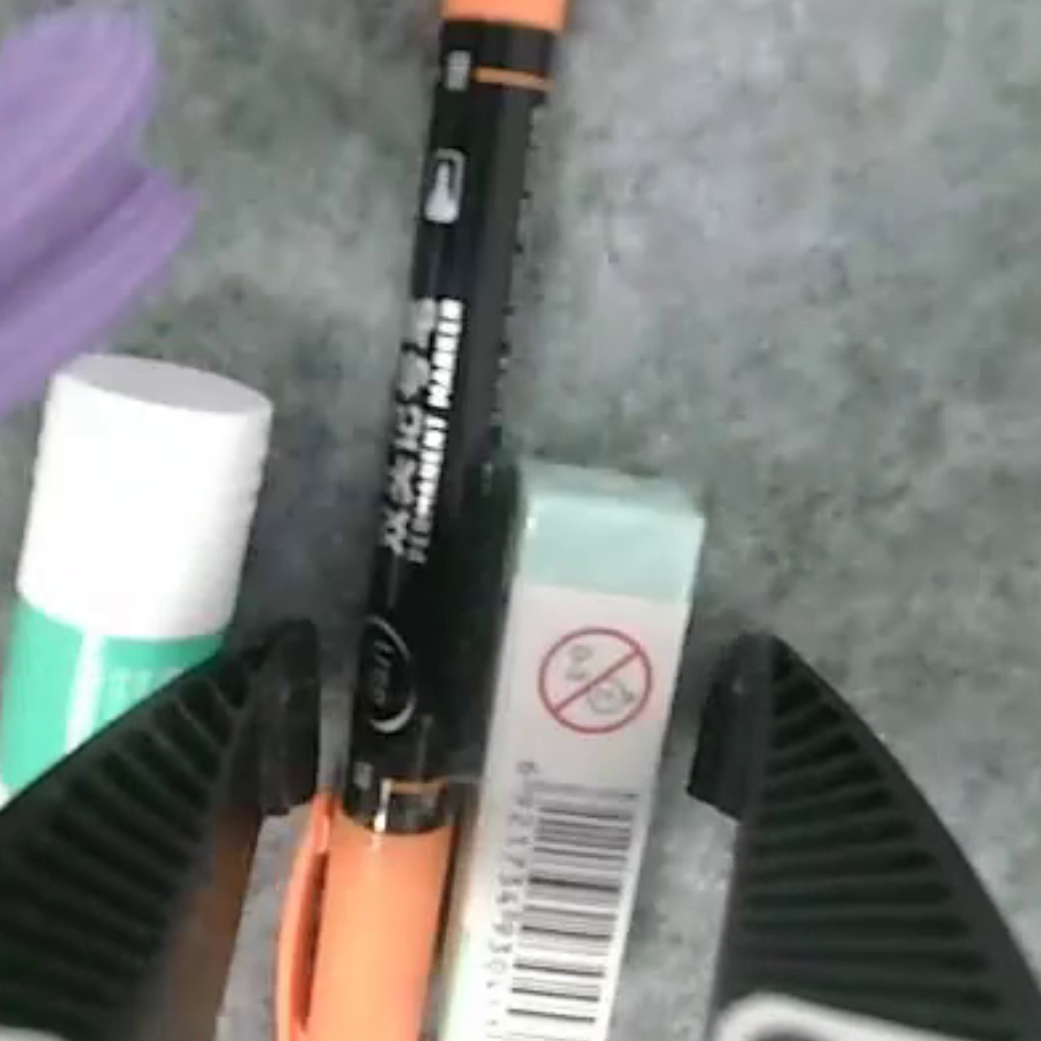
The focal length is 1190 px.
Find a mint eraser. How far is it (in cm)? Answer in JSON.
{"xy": [577, 744], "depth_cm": 11.0}
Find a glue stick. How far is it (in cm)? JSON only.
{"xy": [134, 548], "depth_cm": 10.7}
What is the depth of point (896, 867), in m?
0.091
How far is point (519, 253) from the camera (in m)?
0.117
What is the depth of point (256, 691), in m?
0.111
